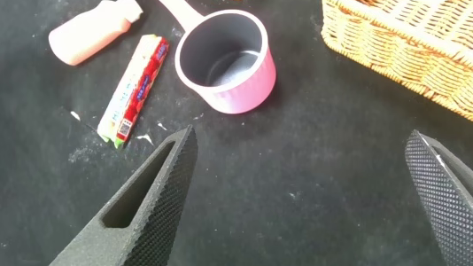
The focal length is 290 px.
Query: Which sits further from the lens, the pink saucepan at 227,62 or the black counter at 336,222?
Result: It would be the pink saucepan.
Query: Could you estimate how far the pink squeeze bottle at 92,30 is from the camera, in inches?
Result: Roughly 13.7 in from the viewpoint.
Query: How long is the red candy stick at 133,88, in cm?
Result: Somewhere around 13.1 cm.
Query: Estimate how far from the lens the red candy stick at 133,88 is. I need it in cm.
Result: The camera is 31.3 cm from the red candy stick at 133,88.
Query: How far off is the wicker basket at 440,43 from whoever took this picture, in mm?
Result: Maybe 198 mm.
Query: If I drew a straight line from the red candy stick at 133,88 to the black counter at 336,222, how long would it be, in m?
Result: Straight line: 0.254 m.
